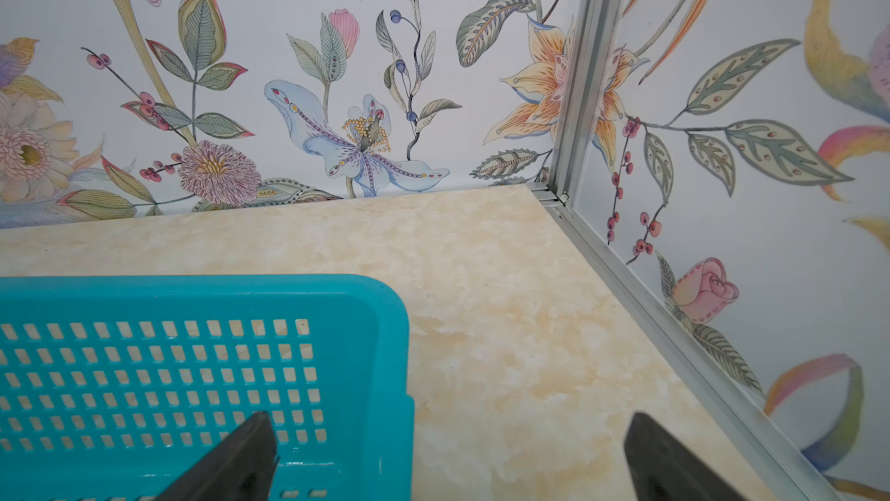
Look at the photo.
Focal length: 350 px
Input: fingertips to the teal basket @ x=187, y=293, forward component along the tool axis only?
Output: 0.060m
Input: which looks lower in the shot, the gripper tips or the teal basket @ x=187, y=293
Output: the gripper tips
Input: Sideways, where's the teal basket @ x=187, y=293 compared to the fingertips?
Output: left 0.117m
